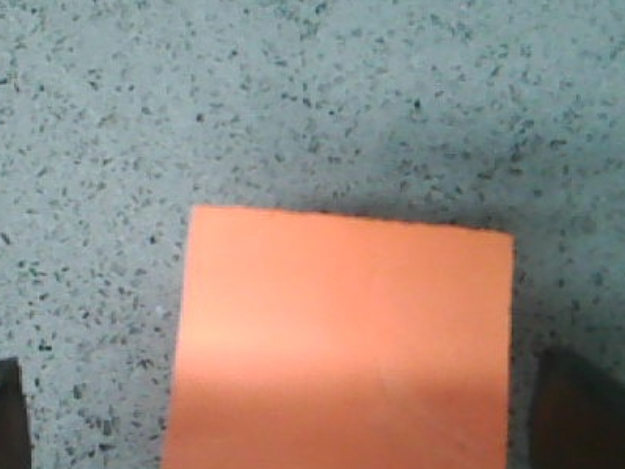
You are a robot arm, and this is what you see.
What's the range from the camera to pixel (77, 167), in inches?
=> 8.2
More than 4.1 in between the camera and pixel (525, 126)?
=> yes
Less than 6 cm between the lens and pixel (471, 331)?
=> no
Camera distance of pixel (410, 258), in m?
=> 0.143
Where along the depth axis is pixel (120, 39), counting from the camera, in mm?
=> 217
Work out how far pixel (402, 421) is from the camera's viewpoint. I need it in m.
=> 0.137
